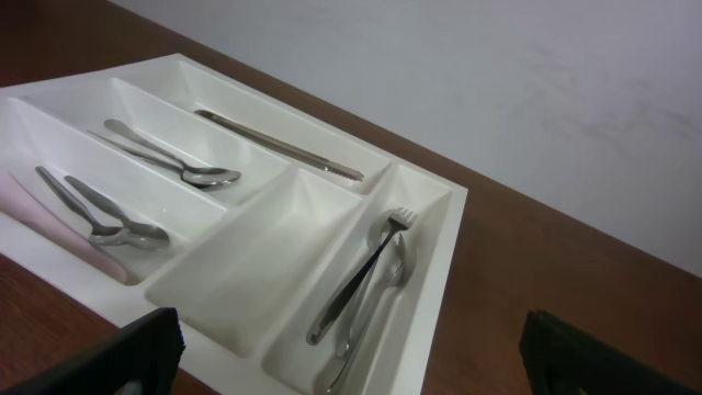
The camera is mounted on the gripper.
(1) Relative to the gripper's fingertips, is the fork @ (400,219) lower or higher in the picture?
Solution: higher
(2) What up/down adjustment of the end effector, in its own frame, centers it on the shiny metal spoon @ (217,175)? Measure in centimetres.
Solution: 6.0 down
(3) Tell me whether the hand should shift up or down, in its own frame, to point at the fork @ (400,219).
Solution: down
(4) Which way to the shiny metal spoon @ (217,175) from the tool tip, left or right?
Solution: left
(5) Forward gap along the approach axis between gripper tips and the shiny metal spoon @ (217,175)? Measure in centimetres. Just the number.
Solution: 26.7
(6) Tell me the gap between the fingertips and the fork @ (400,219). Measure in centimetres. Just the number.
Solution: 30.3
